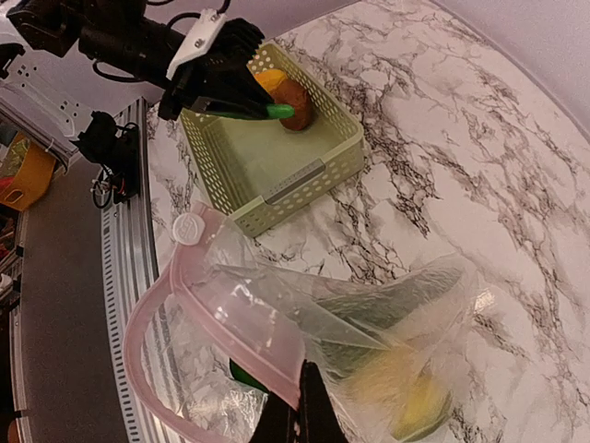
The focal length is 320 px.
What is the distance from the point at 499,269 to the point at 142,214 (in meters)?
0.573

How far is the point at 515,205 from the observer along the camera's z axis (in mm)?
338

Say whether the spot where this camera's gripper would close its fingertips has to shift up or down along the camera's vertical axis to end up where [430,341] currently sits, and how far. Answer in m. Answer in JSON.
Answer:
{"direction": "down", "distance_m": 0.082}

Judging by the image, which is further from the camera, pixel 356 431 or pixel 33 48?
pixel 356 431

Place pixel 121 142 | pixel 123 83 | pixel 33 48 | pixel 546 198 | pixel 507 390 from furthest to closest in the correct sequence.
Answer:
pixel 123 83, pixel 121 142, pixel 546 198, pixel 507 390, pixel 33 48

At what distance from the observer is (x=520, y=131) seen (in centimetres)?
36.9

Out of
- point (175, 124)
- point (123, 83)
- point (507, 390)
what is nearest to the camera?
point (507, 390)

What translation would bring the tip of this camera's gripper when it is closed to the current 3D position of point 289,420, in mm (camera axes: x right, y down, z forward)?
(-1, -3, -27)

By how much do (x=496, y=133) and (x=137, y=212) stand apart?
2.032 feet

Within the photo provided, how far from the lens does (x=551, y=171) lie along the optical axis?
332 millimetres

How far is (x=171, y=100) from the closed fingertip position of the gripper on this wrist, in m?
0.247

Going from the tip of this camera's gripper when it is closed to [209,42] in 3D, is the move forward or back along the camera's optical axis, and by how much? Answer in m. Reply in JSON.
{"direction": "forward", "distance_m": 0.103}

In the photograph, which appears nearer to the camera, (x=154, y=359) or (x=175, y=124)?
(x=154, y=359)

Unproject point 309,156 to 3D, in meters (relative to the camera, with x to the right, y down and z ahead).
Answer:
(0.033, -0.093, 0.468)

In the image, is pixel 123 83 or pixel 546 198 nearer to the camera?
pixel 546 198

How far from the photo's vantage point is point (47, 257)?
0.620 meters

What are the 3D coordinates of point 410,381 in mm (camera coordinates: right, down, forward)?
(130, 171, 289)

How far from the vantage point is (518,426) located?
0.237 metres

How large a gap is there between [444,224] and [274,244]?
0.226m

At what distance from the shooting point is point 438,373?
29.5cm

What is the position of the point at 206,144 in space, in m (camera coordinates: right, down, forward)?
(-0.144, -0.133, 0.545)

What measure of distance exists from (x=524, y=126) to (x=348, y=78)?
30.3 centimetres

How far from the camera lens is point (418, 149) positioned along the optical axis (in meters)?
0.416

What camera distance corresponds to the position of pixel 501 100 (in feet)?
1.308

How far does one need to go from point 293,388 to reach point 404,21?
68.2cm

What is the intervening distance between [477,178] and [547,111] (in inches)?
7.59

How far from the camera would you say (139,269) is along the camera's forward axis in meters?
0.497
